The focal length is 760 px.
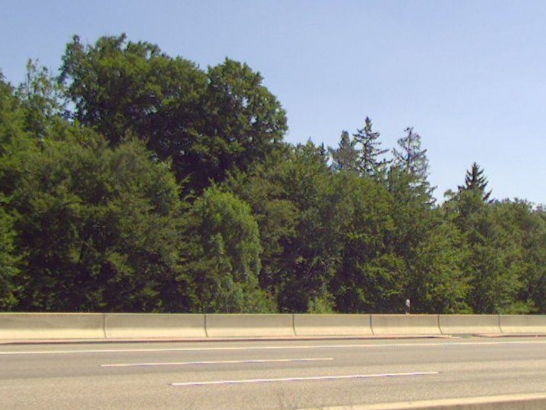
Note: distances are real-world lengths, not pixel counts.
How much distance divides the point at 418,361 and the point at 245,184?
46.9m

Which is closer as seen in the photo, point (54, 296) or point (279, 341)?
point (279, 341)

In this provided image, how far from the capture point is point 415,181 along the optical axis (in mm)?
72869

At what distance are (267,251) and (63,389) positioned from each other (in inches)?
1949

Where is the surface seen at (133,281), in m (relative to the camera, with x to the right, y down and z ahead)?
(-7.82, 4.12, 42.10)

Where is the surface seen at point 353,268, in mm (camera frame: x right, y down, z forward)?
(7132, 5414, 66326)

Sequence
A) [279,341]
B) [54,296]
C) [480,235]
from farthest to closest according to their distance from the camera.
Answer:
1. [480,235]
2. [54,296]
3. [279,341]

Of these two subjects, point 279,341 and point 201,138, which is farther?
point 201,138

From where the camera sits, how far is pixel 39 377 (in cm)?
1235

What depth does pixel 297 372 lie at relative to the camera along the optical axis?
1365cm

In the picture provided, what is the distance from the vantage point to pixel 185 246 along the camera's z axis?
4625 cm

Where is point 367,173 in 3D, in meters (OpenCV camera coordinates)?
(9.06, -2.78, 72.86)

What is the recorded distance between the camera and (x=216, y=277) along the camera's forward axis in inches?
1728

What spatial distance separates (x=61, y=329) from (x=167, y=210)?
18.3 m

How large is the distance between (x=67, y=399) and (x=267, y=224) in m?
51.3

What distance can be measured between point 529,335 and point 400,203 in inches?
1666

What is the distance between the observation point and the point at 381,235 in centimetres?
7413

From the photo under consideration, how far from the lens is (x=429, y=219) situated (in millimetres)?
75834

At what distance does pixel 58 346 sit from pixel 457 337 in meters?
13.8

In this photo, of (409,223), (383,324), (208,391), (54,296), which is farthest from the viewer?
(409,223)

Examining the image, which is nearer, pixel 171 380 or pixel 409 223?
pixel 171 380

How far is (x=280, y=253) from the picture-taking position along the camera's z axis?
6049 cm

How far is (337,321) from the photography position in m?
28.1
